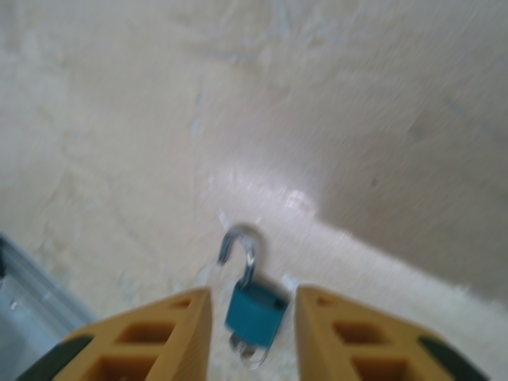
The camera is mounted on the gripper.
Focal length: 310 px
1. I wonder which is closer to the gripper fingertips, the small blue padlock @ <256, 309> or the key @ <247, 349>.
the small blue padlock
